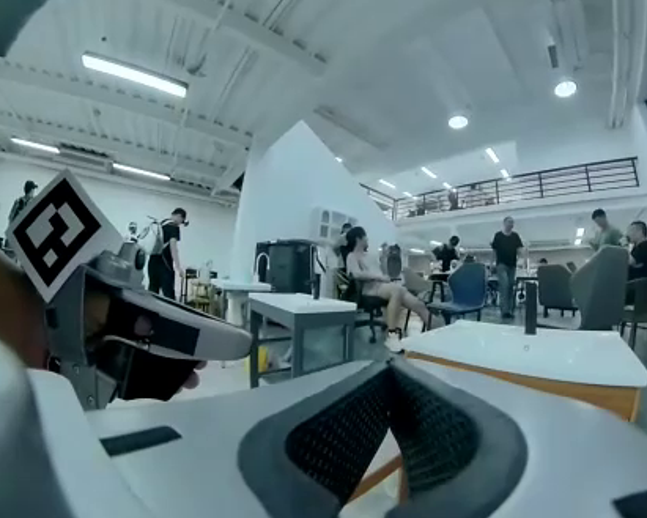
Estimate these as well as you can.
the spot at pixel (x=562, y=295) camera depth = 138 centimetres
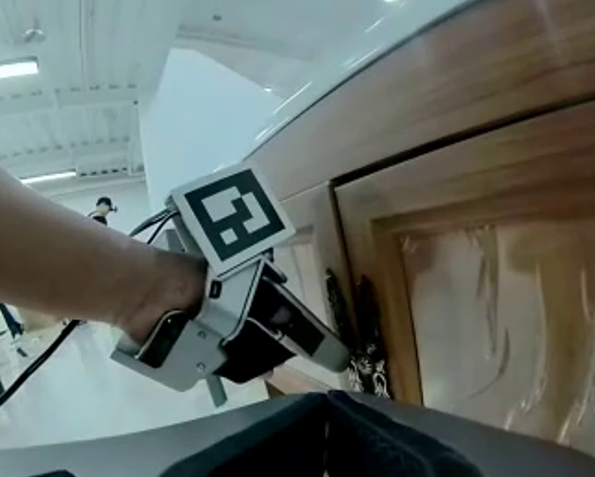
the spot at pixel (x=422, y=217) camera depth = 17 centimetres
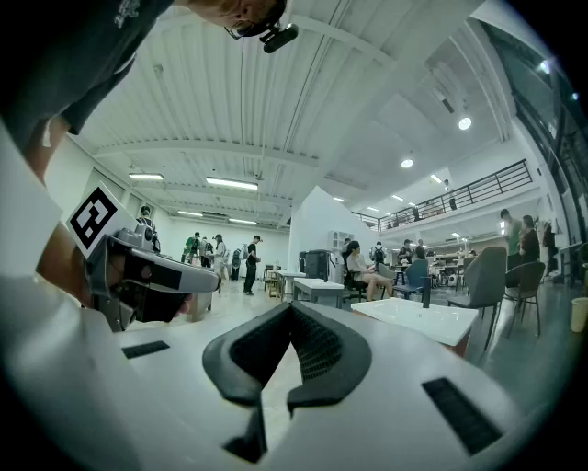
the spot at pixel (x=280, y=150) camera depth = 224 centimetres
